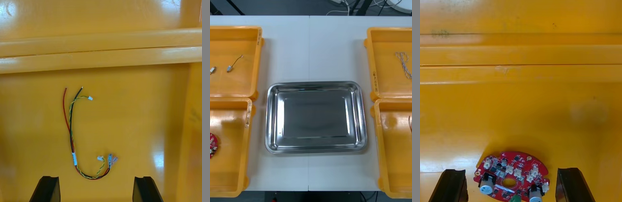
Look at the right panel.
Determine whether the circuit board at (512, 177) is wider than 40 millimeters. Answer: yes
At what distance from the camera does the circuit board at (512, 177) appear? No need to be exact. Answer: about 253 millimeters
